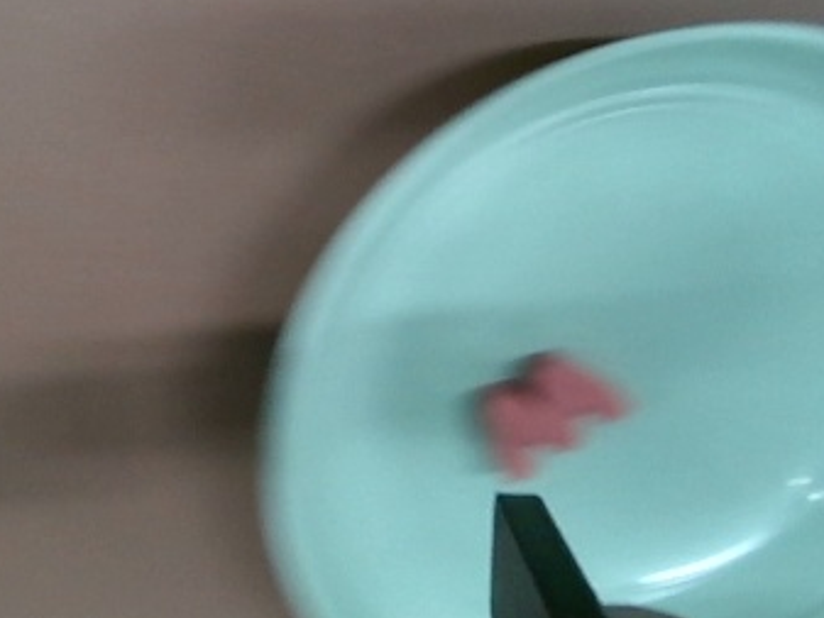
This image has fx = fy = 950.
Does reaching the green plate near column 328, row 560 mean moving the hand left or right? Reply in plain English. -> To center on the green plate near column 328, row 560, the arm must translate right.
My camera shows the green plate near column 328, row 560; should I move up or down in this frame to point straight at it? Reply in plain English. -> For pointing at the green plate near column 328, row 560, the required shift in the wrist image is down.
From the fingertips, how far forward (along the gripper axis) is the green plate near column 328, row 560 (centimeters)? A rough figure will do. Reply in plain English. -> Along the tool axis, the green plate near column 328, row 560 sits beyond the tool tip by 6 centimetres.
